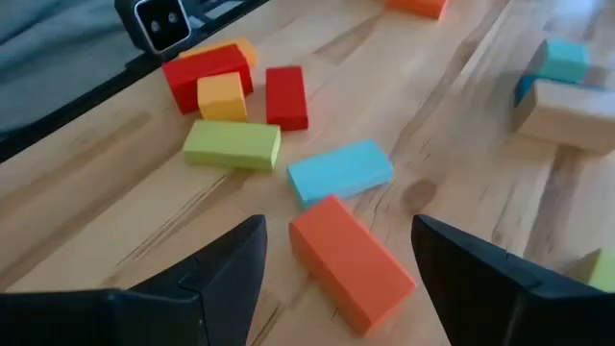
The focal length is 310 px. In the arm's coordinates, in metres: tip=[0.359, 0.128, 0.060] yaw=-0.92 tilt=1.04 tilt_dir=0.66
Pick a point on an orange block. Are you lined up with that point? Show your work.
Orange block: pixel (361, 275)
Where the gripper would land if it went straight down: (337, 273)
Gap right in the picture ≈ 0.011 m
Gap up in the picture ≈ -0.001 m
Picture right, in the arm's axes = (cos(yaw), sin(yaw)) = (cos(-0.92), sin(-0.92)) = (0.606, -0.796)
Picture up, in the arm's axes = (-sin(yaw), cos(yaw)) = (0.796, 0.606)
Move = gap right × picture right + gap up × picture up = 0.011 × (0.606, -0.796) + (-0.001) × (0.796, 0.606) = (0.006, -0.009) m
New position = tip + move = (0.359, 0.128) + (0.006, -0.009) = (0.365, 0.119) m
Length of the move = √(0.006² + (-0.009)²) = 0.011 m
Lined up (within 0.02 m)? 0.011 < 0.02, so yes
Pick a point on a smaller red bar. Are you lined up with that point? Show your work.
Smaller red bar: pixel (286, 105)
Where the gripper would land if it went straight down: (337, 273)
Gap right in the picture ≈ -0.031 m
Gap up in the picture ≈ 0.128 m
Picture right, in the arm's axes = (cos(yaw), sin(yaw)) = (cos(-0.92), sin(-0.92)) = (0.606, -0.796)
Picture up, in the arm's axes = (-sin(yaw), cos(yaw)) = (0.796, 0.606)
Move = gap right × picture right + gap up × picture up = -0.031 × (0.606, -0.796) + 0.128 × (0.796, 0.606) = (0.083, 0.102) m
New position = tip + move = (0.359, 0.128) + (0.083, 0.102) = (0.442, 0.230) m
Length of the move = √(0.083² + 0.102²) = 0.132 m
Lined up (within 0.02 m)? 0.132 ≥ 0.02, so no
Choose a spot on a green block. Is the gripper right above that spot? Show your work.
Green block: pixel (225, 143)
Where the gripper would land if it went straight down: (337, 273)
Gap right in the picture ≈ -0.069 m
Gap up in the picture ≈ 0.091 m
Picture right, in the arm's axes = (cos(yaw), sin(yaw)) = (cos(-0.92), sin(-0.92)) = (0.606, -0.796)
Picture up, in the arm's axes = (-sin(yaw), cos(yaw)) = (0.796, 0.606)
Move = gap right × picture right + gap up × picture up = -0.069 × (0.606, -0.796) + 0.091 × (0.796, 0.606) = (0.031, 0.110) m
New position = tip + move = (0.359, 0.128) + (0.031, 0.110) = (0.390, 0.238) m
Length of the move = √(0.031² + 0.110²) = 0.114 m
Lined up (within 0.02 m)? 0.114 ≥ 0.02, so no
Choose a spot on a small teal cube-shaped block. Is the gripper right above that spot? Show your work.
Small teal cube-shaped block: pixel (564, 61)
Where the gripper would land if it went straight down: (337, 273)
Gap right in the picture ≈ 0.178 m
Gap up in the picture ≈ 0.160 m
Picture right, in the arm's axes = (cos(yaw), sin(yaw)) = (cos(-0.92), sin(-0.92)) = (0.606, -0.796)
Picture up, in the arm's axes = (-sin(yaw), cos(yaw)) = (0.796, 0.606)
Move = gap right × picture right + gap up × picture up = 0.178 × (0.606, -0.796) + 0.160 × (0.796, 0.606) = (0.235, -0.045) m
New position = tip + move = (0.359, 0.128) + (0.235, -0.045) = (0.594, 0.083) m
Length of the move = √(0.235² + (-0.045)²) = 0.239 m
Lined up (within 0.02 m)? 0.239 ≥ 0.02, so no
